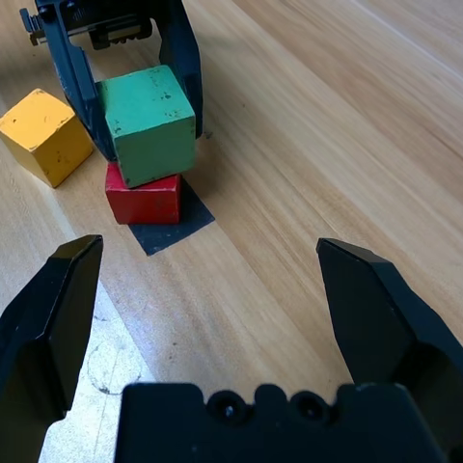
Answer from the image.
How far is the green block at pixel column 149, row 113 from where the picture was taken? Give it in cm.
18.7 cm
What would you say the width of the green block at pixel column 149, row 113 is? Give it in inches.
1.6 in
